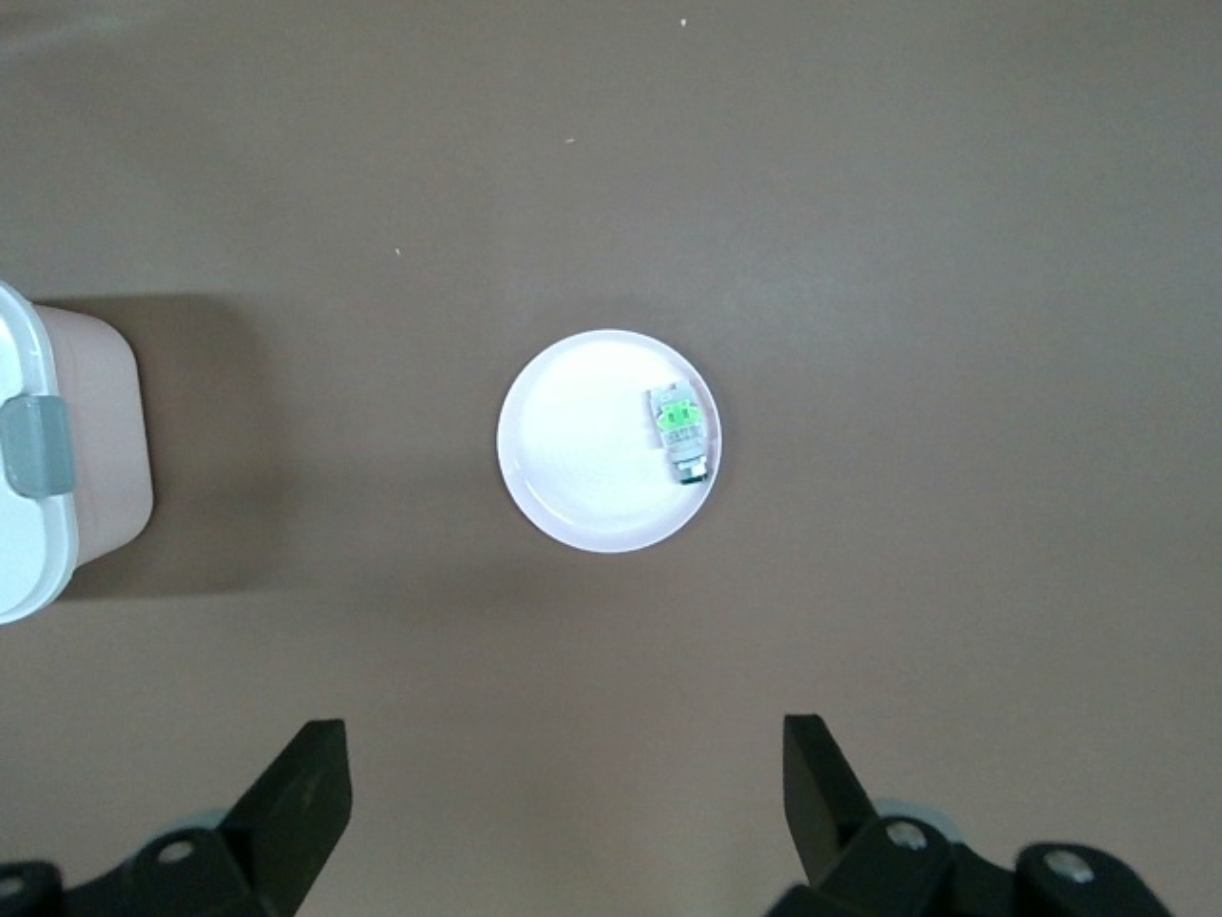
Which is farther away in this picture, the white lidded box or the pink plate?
The pink plate is further away.

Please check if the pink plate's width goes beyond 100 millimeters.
Yes

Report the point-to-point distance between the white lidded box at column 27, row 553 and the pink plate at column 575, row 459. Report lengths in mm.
Around 384 millimeters, point to point.

